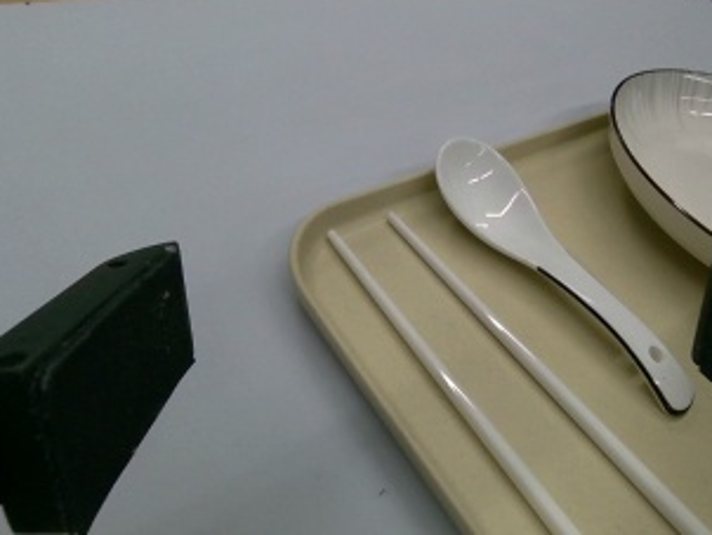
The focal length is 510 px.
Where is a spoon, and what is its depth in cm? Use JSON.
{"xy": [484, 189], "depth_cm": 21.9}
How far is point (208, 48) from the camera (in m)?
0.28
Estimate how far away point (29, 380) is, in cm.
5.5
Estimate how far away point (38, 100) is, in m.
0.23
